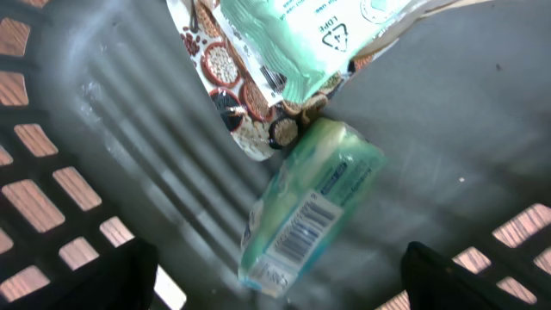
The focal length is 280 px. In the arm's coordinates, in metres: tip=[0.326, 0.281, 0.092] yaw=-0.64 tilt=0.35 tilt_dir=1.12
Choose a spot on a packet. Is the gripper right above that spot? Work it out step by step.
Packet: pixel (318, 186)
Going straight down, the gripper lands at: (276, 237)
Gap right in the image ≈ 0.015 m
Gap up in the image ≈ 0.021 m
Image right, in the arm's axes = (cos(yaw), sin(yaw)) = (cos(-0.64), sin(-0.64)) = (0.802, -0.597)
Image up, in the arm's axes = (-sin(yaw), cos(yaw)) = (0.597, 0.802)
Move = gap right × image right + gap up × image up = 0.015 × (0.802, -0.597) + 0.021 × (0.597, 0.802) = (0.025, 0.008) m
Target = tip + move = (0.326, 0.281) + (0.025, 0.008) = (0.351, 0.289) m
Length of the move = √(0.025² + 0.008²) = 0.026 m
Lined up (within 0.02 m)? 0.026 ≥ 0.02, so no
